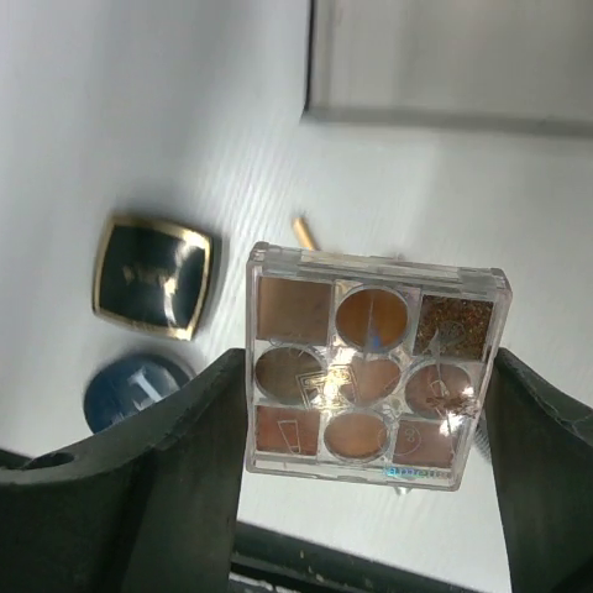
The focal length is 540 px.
Query: I'm curious how wide the black compact at (153, 253) is. (Unit: m)
Result: 0.065 m
Query: Estimate the camera's range to the black compact at (153, 253). (Unit: m)
Result: 0.305 m
